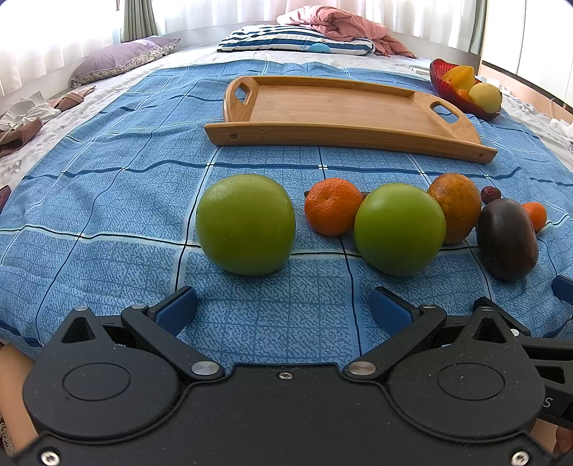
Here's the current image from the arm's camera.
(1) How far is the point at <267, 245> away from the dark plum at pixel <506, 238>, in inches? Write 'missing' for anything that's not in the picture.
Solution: 6.2
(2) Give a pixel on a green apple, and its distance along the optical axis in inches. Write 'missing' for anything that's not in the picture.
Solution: <246, 224>, 5.1 inches
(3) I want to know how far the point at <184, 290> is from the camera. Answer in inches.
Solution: 4.9
